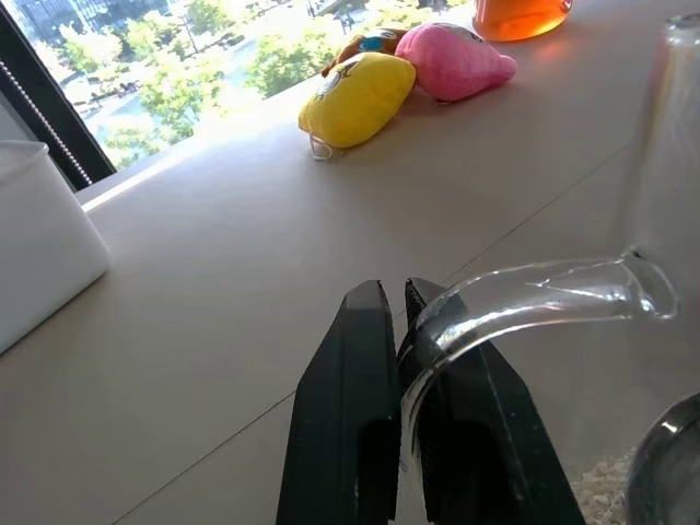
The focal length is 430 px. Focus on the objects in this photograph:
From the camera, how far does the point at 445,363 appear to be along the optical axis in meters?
0.07

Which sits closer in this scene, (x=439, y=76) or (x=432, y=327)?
(x=432, y=327)

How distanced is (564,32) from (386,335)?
1.551 ft

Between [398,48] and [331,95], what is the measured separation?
3.37 inches

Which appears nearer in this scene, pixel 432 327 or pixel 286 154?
pixel 432 327

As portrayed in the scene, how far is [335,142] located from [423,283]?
0.860 ft

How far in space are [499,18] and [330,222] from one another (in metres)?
0.32

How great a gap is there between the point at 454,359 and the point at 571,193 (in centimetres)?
19.1

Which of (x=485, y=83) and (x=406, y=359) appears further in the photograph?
(x=485, y=83)

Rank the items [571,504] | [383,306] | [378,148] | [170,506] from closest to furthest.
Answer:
[571,504] < [383,306] < [170,506] < [378,148]

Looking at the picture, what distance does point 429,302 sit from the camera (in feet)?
0.27

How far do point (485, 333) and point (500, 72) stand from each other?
34.3cm

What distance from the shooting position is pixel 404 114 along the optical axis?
1.187ft

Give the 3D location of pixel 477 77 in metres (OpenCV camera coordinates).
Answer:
(0.101, -0.151, 0.350)

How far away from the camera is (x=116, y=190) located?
1.392 feet

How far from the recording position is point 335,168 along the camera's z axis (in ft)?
1.04

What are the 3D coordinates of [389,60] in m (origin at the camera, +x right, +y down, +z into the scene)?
(0.029, -0.156, 0.331)

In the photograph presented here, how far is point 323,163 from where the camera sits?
32.6cm

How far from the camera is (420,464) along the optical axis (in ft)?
0.24

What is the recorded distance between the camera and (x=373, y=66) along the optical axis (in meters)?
0.33

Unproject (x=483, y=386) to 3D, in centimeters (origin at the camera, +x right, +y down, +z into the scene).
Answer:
(2.0, 1.8, 6.5)

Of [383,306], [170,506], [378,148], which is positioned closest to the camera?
[383,306]

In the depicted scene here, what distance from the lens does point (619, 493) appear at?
0.11m
